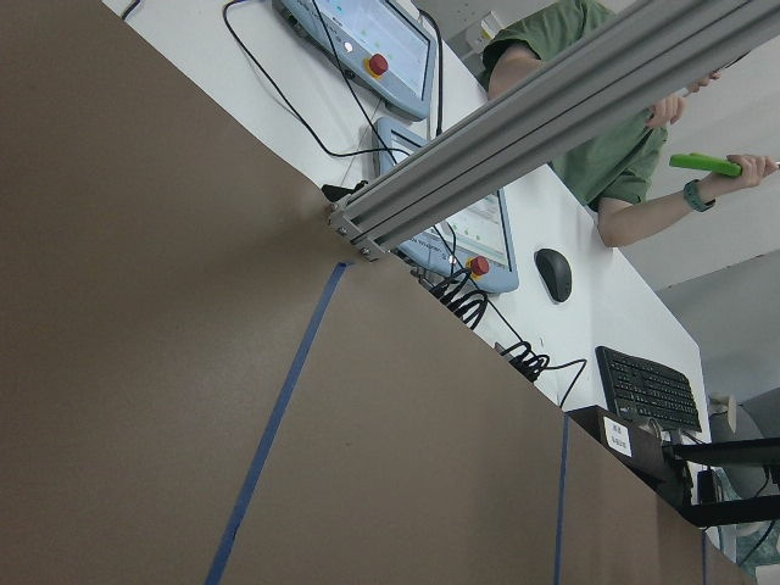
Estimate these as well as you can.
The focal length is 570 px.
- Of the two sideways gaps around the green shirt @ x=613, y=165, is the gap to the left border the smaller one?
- no
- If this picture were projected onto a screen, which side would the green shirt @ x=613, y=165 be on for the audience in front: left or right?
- right
